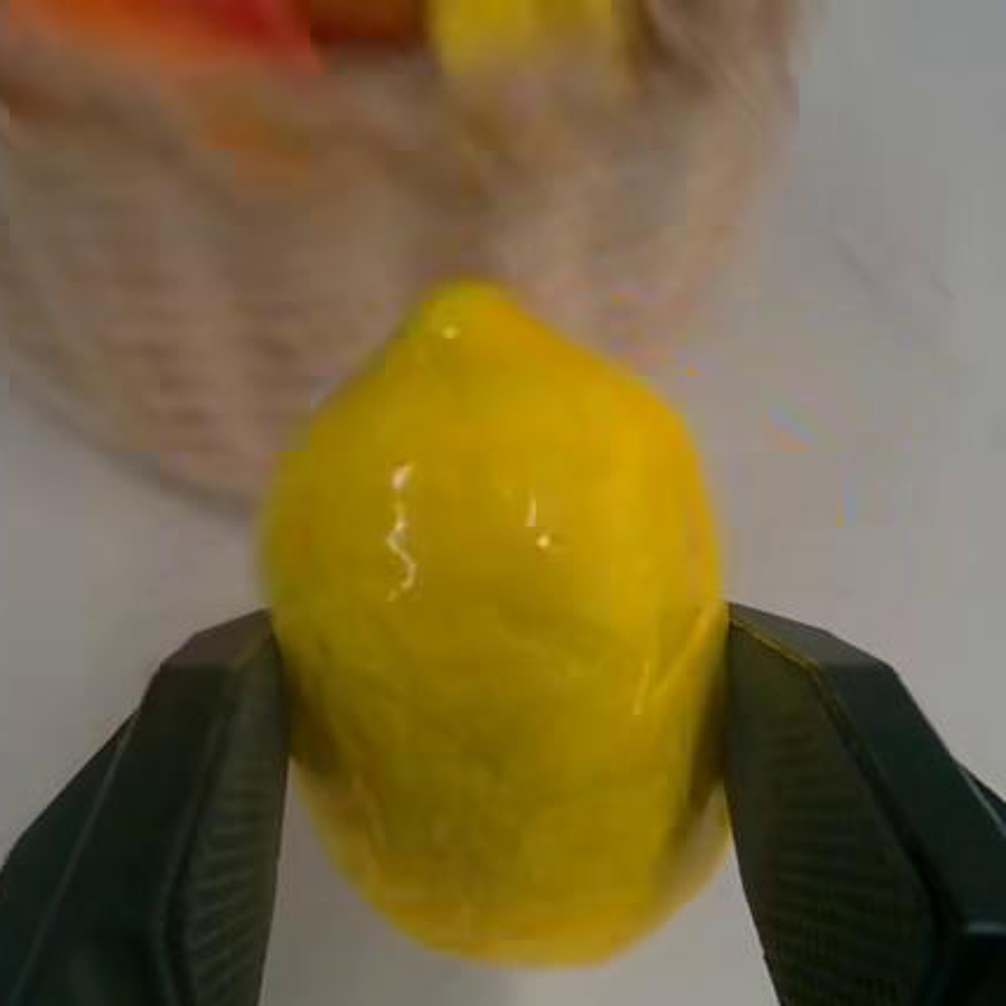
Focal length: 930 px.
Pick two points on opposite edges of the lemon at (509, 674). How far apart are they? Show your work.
True size: about 6.7 cm
Edges: (439, 289), (563, 964)
Size in pixels = sqrt((563 - 439)^2 + (964 - 289)^2) = 686 px
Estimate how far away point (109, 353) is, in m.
0.172
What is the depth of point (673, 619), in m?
0.083
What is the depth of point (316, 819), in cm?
9.5
